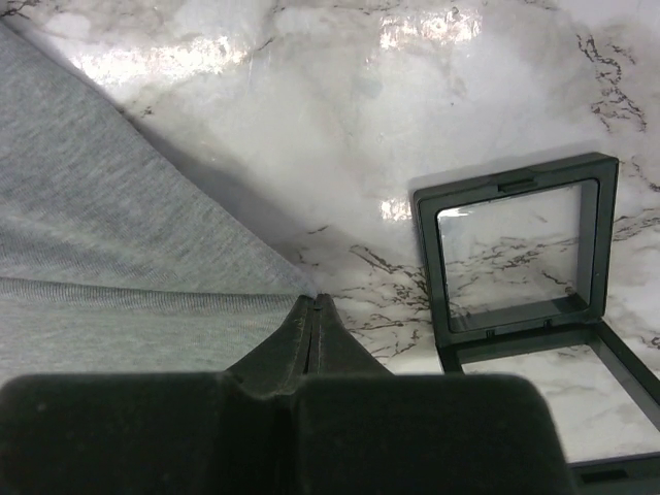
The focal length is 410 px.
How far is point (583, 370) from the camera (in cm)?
19.3
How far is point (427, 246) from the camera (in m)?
0.155
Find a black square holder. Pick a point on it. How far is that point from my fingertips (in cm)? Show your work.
Where the fingertips would meet: at (316, 303), depth ≈ 14.9 cm
Black square holder: at (567, 320), depth ≈ 16.8 cm
Ahead = object depth − fingertip depth = 16.8 − 14.9 = 1.9 cm
Right of the fingertips ≈ 10.4 cm
Down from the fingertips ≈ 1.0 cm
Straight-line distance = √(ahead² + right² + down²) = √(1.9² + 10.4² + 1.0²) = 10.6 cm
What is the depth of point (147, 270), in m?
0.163
